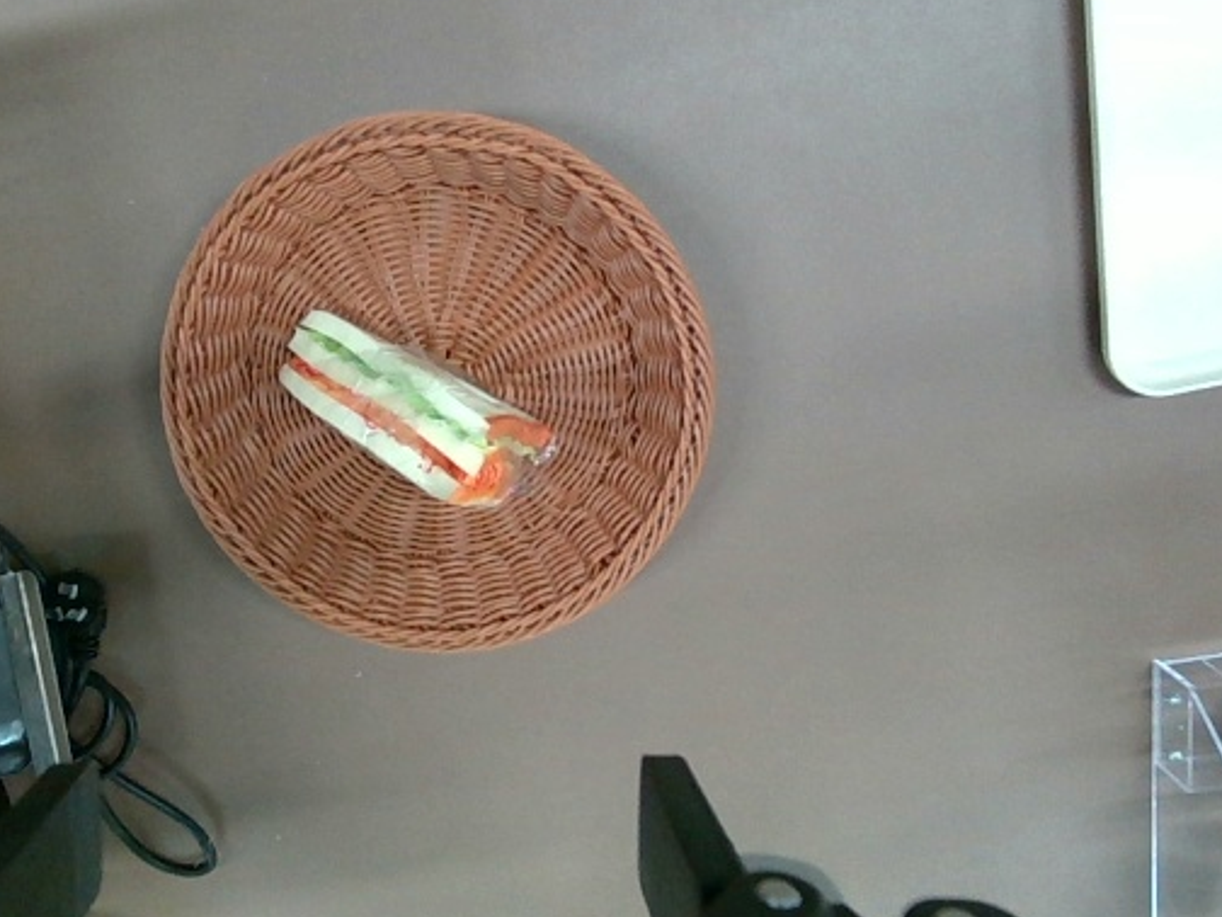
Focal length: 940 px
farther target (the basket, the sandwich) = basket
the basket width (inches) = 11.5
